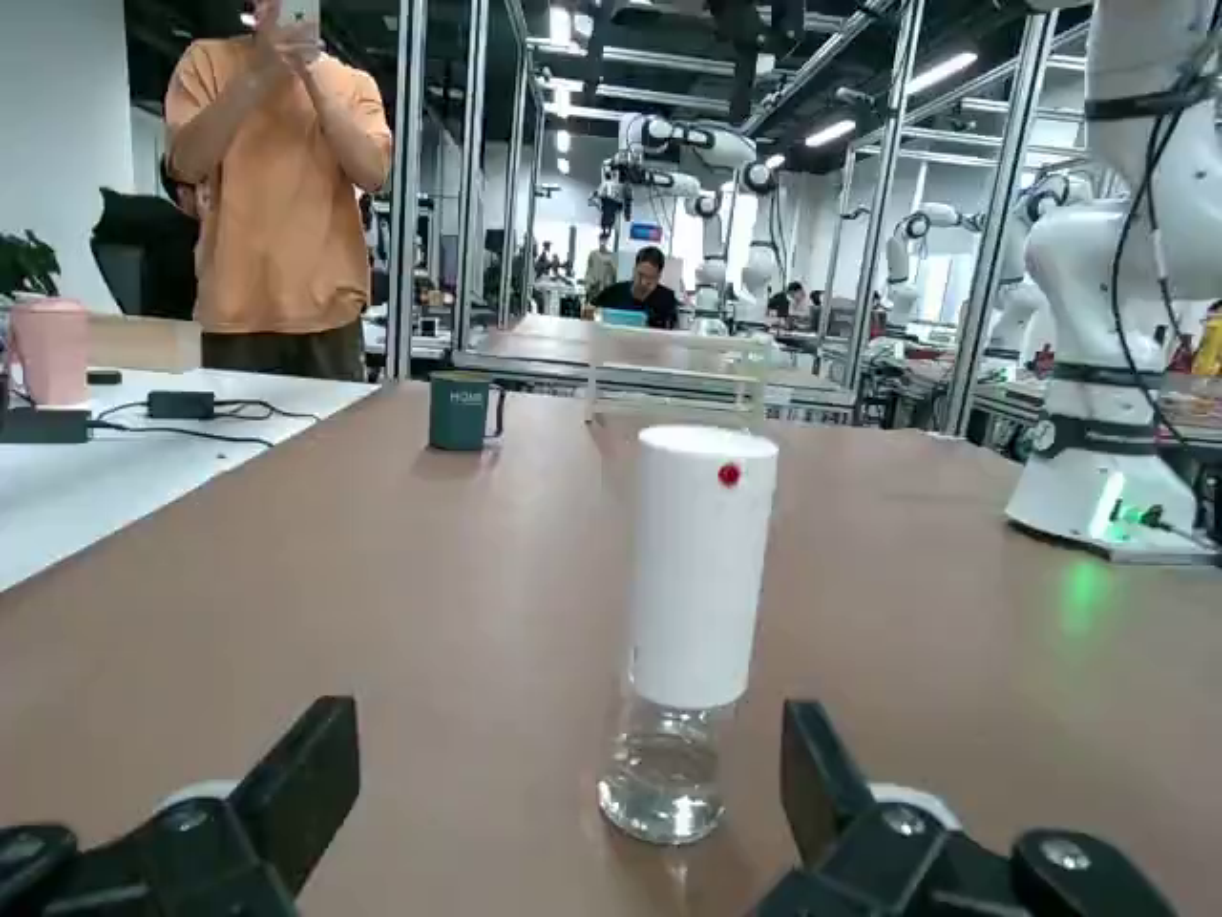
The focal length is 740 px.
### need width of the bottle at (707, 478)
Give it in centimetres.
5.3 centimetres

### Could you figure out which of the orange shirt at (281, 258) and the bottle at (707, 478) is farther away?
the orange shirt

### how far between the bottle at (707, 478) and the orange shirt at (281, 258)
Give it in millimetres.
1610 millimetres

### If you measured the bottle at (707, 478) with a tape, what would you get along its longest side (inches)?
7.5 inches

